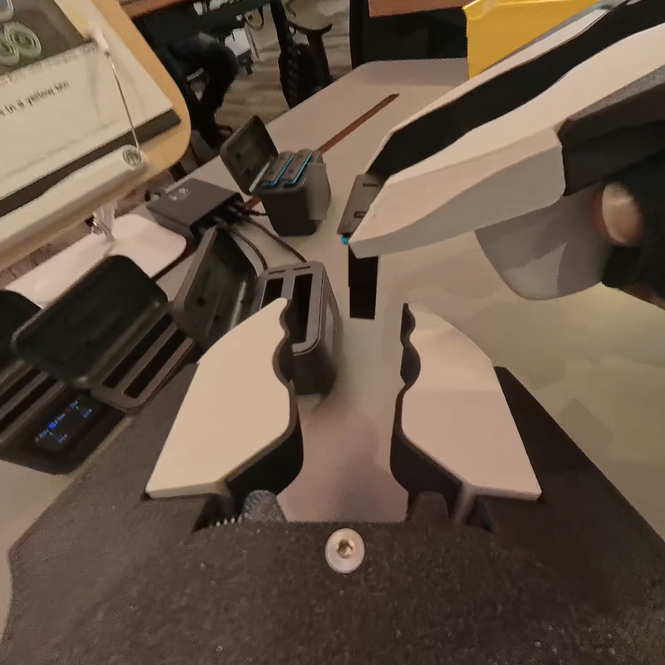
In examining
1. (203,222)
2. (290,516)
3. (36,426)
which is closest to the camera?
(290,516)

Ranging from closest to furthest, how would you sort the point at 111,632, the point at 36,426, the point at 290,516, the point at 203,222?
the point at 111,632 → the point at 290,516 → the point at 36,426 → the point at 203,222

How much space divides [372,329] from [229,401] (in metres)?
0.16

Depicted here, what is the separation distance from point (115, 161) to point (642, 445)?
1.212 ft

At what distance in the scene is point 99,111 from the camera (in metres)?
0.25

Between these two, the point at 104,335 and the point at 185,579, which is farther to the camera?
the point at 104,335

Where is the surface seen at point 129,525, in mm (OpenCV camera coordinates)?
(-34, 33, 58)

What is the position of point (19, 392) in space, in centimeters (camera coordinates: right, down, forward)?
(-18.6, 3.6, 20.7)

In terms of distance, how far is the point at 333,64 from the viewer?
3.16 metres

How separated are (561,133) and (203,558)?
0.10m

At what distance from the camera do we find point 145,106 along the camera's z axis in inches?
10.45

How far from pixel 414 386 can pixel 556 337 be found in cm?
16.4

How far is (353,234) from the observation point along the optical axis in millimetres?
98

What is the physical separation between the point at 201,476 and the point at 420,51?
968 millimetres

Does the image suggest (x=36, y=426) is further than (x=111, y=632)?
Yes

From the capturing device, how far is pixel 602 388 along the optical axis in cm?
17.1

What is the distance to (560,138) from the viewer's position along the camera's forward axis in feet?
0.20

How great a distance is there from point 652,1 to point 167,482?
171 millimetres

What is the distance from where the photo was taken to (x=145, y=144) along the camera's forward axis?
10.66 inches

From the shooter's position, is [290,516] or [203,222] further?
[203,222]

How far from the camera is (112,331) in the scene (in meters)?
0.21

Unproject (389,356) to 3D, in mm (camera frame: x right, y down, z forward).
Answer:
(40, 16, 218)

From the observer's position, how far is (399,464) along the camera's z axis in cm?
7.4
